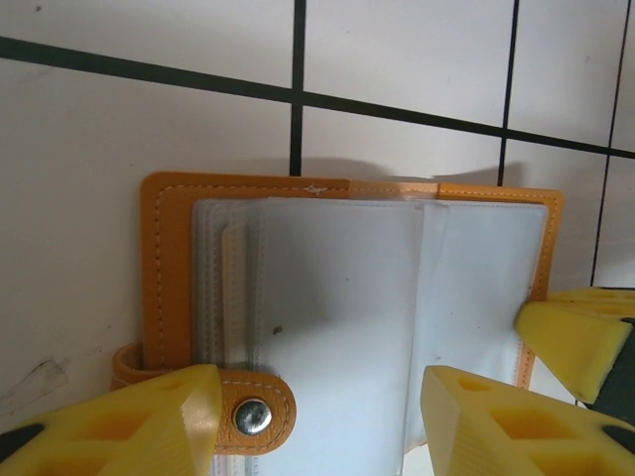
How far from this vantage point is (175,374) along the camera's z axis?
8.4 centimetres

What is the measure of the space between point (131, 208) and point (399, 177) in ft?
0.278

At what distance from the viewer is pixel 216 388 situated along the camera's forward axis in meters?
0.090

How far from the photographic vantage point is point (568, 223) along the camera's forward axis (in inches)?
7.94

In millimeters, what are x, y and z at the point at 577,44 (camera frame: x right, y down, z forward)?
(124, -93, 184)

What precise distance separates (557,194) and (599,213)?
0.300 ft

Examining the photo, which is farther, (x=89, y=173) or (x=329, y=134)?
(x=329, y=134)

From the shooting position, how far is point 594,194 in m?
0.214

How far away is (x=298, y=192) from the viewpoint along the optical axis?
0.353 ft

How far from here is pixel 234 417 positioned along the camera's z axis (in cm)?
9.3

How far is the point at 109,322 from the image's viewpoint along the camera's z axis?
0.091 meters

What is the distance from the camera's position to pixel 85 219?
8.6 centimetres

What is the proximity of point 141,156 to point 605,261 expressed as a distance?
0.258 metres

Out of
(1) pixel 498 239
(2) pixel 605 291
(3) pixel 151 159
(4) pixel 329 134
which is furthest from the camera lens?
(2) pixel 605 291

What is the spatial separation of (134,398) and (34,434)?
0.016 metres

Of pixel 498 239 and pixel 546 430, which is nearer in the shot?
pixel 546 430

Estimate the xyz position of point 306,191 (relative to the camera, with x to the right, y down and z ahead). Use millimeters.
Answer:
(-3, -13, 109)
